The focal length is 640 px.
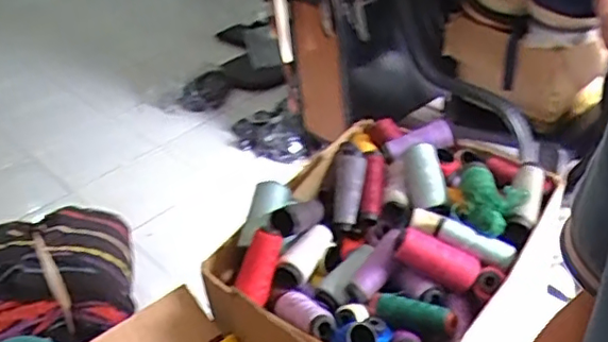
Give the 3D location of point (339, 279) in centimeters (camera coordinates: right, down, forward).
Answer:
(4.9, 15.1, 88.2)

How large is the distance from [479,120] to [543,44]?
302 millimetres

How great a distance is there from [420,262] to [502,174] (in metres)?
0.216

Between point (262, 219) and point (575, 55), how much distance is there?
1.250 metres

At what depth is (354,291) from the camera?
0.857 metres

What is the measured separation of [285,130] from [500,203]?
173.7 cm

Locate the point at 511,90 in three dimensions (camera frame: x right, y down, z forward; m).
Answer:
(0.611, -0.236, 1.867)

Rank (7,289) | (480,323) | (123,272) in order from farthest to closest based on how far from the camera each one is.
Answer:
(123,272)
(7,289)
(480,323)

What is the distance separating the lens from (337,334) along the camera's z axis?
76.1 centimetres

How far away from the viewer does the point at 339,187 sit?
95.5cm

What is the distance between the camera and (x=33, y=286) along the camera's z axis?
5.348 ft

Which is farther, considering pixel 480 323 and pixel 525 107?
pixel 525 107

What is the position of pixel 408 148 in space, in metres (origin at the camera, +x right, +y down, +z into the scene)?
(0.167, -0.037, 1.016)

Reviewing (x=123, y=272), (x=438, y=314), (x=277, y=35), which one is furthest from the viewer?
(x=277, y=35)

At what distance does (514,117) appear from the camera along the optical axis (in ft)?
5.908

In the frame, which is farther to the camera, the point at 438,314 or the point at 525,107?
the point at 525,107

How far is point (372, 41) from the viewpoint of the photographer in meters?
2.221

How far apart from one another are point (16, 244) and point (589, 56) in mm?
1654

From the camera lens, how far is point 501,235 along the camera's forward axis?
0.856m

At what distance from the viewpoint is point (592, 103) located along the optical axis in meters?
1.960

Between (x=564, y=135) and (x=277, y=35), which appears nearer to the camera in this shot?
(x=564, y=135)

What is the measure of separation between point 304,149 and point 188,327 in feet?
5.502

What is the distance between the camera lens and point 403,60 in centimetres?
248.7
